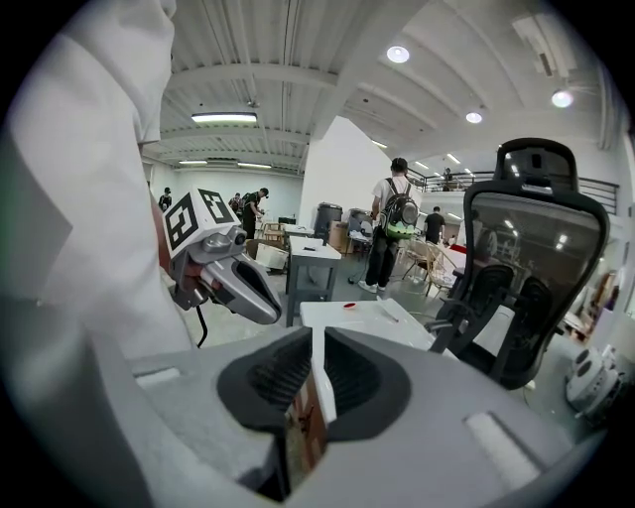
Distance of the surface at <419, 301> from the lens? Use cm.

158.2

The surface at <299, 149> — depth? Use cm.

368.2

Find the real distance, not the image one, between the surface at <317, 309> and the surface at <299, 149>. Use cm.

448.5

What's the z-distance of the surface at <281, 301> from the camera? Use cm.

177.4

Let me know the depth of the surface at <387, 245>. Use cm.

161.1

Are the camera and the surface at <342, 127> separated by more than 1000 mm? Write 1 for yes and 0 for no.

1

